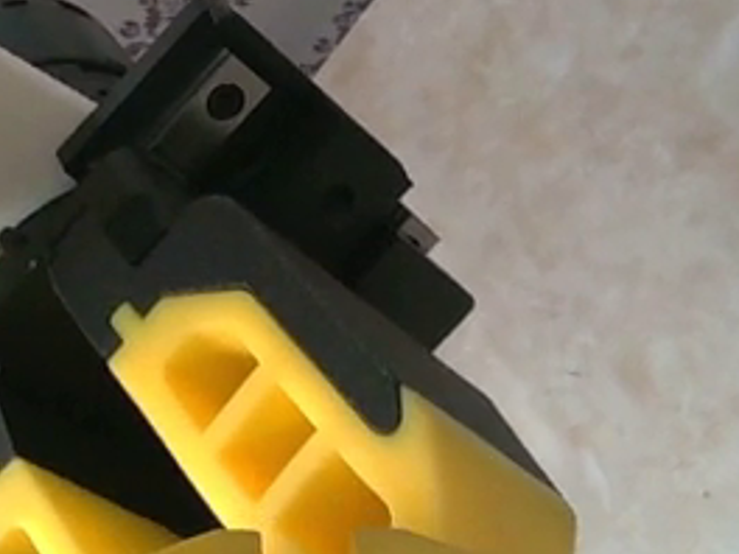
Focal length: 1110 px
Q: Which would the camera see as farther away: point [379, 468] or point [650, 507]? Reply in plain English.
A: In this photo, of point [379, 468] and point [650, 507], the more distant one is point [650, 507].
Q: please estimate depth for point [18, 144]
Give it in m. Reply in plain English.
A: The depth of point [18, 144] is 0.156 metres.
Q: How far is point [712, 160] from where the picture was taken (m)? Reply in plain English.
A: Point [712, 160] appears at a camera distance of 0.504 metres.
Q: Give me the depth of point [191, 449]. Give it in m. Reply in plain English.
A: In this image, the depth of point [191, 449] is roughly 0.127 metres.
